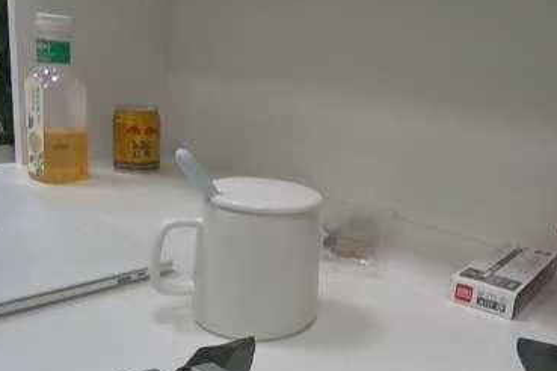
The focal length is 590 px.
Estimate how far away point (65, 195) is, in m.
0.696
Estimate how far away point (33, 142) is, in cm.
72.5
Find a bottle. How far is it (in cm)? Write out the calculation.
Location: (55, 91)
Opposite edges: (52, 13), (59, 183)
Apparent size = √((59 − 52)² + (183 − 13)²) = 170 px
Actual size ≈ 20.6 cm
Distance = focal length × actual size / apparent size = 590 × 20.6 / 170 = 71.5 cm
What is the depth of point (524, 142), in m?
0.640
